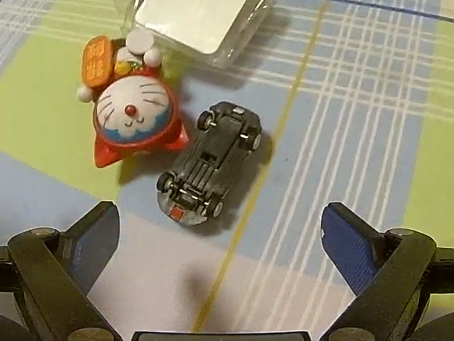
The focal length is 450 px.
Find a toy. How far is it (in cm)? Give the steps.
Location: (193, 190)
Edge pixels: (175, 220), (240, 107)
Size in the image = √((240 - 175)² + (220 - 107)²) = 130 px
Real size ≈ 6.5 cm
Depth = focal length · real size / size in the image = 450 · 6.5 / 130 = 22.5 cm
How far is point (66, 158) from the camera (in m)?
0.259
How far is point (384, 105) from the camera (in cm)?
23.3
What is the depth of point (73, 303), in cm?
6.7
